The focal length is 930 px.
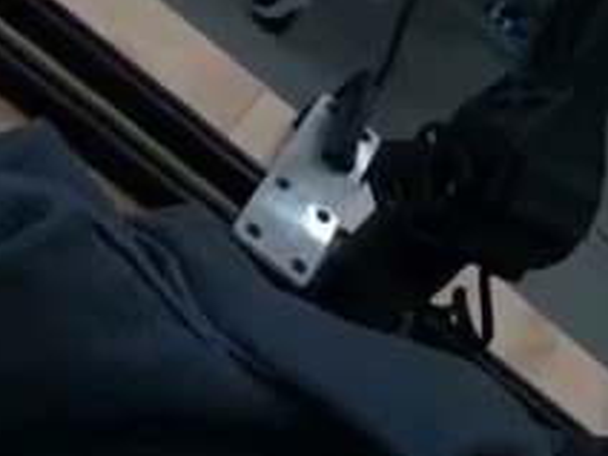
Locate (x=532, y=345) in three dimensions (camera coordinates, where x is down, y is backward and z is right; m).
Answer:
(0.083, -0.645, 0.161)

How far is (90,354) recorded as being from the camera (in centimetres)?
11.9

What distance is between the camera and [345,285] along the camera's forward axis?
19.53 inches

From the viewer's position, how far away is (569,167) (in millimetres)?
446

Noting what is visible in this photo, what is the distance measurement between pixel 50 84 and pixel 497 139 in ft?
0.772

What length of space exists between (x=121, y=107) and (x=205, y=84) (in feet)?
0.308

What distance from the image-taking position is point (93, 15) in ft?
1.925

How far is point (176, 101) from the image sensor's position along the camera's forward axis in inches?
21.85

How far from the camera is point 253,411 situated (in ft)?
0.368

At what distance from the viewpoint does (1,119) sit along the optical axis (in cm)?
48.5

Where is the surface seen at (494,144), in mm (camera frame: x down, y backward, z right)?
(-39, -446, 92)

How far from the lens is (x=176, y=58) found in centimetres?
60.9

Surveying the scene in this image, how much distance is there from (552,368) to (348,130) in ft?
0.719

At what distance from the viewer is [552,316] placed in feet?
8.875

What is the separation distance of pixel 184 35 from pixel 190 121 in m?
0.111

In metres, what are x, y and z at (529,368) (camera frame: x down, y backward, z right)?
(0.096, -0.624, 0.154)

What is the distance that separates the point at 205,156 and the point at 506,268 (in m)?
0.183
